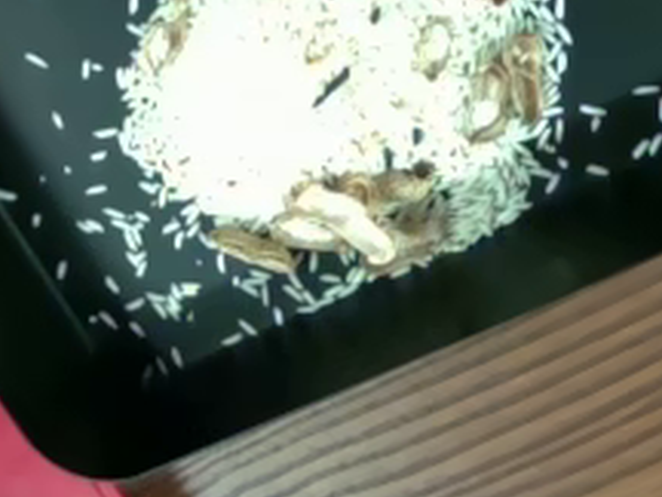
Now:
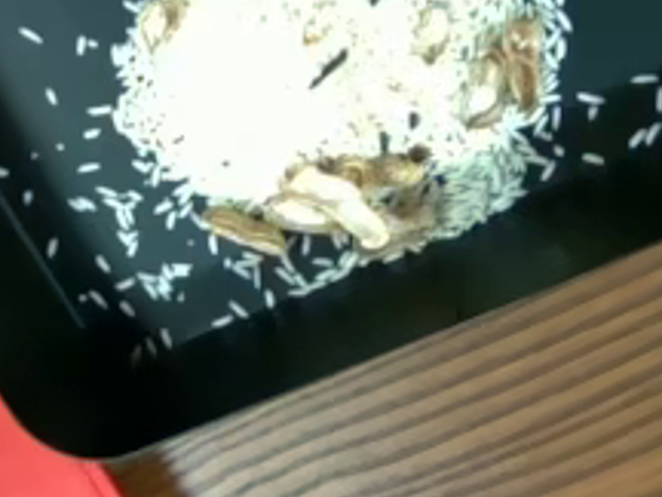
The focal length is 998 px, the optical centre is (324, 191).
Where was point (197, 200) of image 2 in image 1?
[204, 220]
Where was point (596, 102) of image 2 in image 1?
[598, 114]
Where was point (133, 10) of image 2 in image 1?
[136, 33]
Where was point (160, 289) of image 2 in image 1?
[170, 309]
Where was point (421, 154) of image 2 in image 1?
[426, 170]
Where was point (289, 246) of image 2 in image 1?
[296, 264]
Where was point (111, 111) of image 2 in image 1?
[117, 134]
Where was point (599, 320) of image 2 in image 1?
[607, 331]
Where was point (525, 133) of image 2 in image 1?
[528, 146]
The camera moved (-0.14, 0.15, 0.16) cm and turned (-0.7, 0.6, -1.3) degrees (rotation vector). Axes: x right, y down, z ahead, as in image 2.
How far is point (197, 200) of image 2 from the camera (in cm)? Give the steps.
Match in image 1: (204, 220)
Lens distortion: small
Without the rotation = (204, 220) rotated by (0.7, -0.6, 1.3) degrees = (193, 205)
Disparity in y = 205 - 200 = 5 px, too small to triangulate
Depth by eye: about 29.3 cm
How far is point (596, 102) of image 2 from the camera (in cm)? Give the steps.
Match in image 1: (598, 114)
Lens distortion: small
Without the rotation = (598, 114) rotated by (0.7, -0.6, 1.3) degrees = (589, 108)
Disparity in x = 589 - 596 = -7 px, too small to triangulate
Depth by eye: about 27.0 cm
